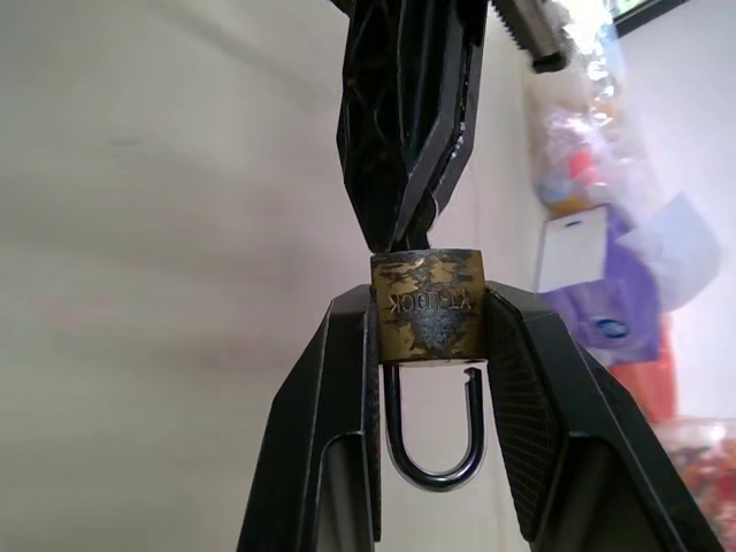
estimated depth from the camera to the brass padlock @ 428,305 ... 0.094 m
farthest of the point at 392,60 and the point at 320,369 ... the point at 392,60
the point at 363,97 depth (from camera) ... 0.100 m
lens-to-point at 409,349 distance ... 0.094 m
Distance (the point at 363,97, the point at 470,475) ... 0.085 m
